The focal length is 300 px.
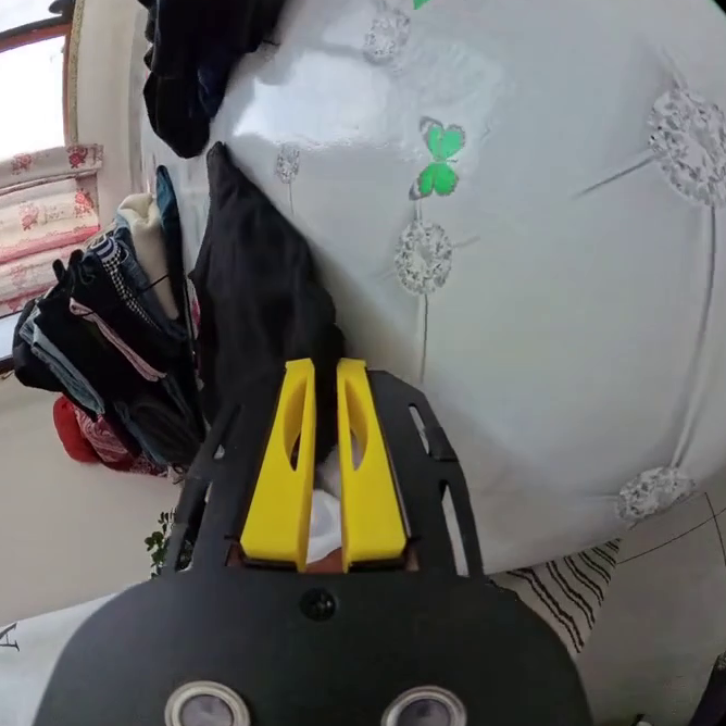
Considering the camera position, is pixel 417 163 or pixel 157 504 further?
pixel 157 504

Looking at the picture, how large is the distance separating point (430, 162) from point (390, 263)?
0.179 ft

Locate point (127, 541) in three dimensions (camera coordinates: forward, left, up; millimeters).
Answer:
(1264, 1361, -1089)

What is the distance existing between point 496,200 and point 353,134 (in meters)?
0.10

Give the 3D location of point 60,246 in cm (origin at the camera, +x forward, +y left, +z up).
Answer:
(112.6, 174.0, 72.0)

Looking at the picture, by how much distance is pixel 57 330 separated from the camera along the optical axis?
18.55 inches

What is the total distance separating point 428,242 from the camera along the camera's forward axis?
0.13m

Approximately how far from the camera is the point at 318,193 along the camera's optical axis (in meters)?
0.18

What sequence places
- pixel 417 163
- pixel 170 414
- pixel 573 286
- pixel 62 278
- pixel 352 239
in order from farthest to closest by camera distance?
1. pixel 170 414
2. pixel 62 278
3. pixel 352 239
4. pixel 417 163
5. pixel 573 286

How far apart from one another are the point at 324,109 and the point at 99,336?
30.13 inches

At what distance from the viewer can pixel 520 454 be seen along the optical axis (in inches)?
4.80

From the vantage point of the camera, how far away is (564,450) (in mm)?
107

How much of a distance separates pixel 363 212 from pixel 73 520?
2272mm

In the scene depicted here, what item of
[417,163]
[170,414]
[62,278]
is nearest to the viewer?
[417,163]

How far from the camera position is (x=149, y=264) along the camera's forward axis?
58.9 centimetres

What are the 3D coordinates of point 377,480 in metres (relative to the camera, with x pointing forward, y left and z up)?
(0.074, -0.004, -0.030)

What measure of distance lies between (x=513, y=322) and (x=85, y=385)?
90.4 centimetres

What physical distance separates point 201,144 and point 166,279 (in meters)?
0.43

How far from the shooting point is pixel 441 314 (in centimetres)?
13.9

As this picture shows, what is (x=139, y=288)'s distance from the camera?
0.60 m

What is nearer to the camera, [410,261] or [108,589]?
[410,261]

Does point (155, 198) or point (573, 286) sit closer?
point (573, 286)

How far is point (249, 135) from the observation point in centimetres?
23.0
